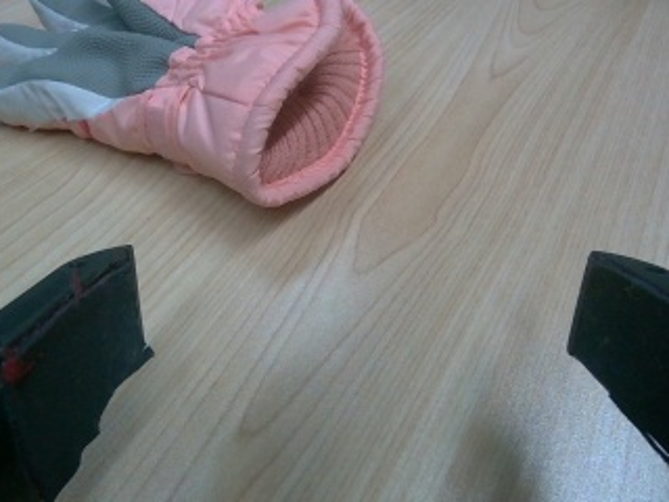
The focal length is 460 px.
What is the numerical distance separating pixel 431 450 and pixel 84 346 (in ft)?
0.270

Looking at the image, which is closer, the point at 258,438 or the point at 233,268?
the point at 258,438

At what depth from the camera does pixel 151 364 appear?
5.06 inches

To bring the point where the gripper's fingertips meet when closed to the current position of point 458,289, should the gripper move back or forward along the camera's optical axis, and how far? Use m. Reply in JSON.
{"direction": "forward", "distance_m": 0.026}

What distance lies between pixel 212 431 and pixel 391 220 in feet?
0.291

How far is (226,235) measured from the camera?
0.523 feet

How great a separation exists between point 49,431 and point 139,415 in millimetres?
62

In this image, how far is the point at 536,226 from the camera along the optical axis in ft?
0.506

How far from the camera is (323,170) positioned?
0.163m

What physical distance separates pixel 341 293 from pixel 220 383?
44 millimetres

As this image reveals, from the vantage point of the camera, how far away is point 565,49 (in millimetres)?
226

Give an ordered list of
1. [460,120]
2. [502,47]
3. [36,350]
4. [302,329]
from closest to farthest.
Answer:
[36,350] < [302,329] < [460,120] < [502,47]

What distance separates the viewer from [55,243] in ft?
0.529

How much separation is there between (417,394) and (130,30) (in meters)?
0.181

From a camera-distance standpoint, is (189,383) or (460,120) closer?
(189,383)

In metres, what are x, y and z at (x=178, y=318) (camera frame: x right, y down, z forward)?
(-0.048, 0.021, 0.138)

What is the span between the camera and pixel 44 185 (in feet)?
0.600

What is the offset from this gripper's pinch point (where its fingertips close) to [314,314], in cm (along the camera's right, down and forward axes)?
(-1.0, 1.2, 2.3)

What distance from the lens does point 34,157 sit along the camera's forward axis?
7.71 inches

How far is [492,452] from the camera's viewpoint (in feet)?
0.359

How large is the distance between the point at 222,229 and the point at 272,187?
25 millimetres

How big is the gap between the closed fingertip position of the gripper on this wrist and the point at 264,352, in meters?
0.036

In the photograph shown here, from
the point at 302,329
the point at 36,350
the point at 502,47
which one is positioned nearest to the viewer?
the point at 36,350

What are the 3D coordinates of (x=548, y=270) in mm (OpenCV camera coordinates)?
(66, 6, 142)

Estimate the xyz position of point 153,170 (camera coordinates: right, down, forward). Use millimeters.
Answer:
(-75, -33, 185)

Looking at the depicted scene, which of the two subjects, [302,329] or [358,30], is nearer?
[302,329]

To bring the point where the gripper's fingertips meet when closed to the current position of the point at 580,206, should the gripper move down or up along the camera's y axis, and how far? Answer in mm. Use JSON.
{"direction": "up", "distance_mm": 23}
